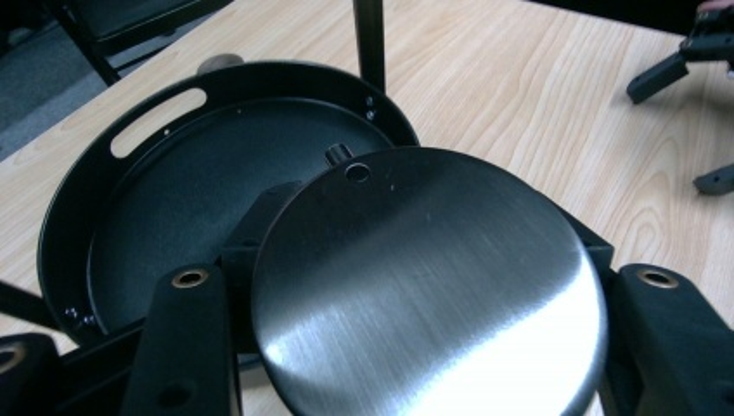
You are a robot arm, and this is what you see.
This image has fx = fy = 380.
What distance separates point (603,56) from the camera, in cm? 35.1
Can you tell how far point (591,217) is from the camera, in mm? 258
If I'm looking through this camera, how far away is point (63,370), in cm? 6.5
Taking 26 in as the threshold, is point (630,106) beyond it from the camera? No.
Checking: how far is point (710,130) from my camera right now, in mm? 292
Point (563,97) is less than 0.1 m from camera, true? No.
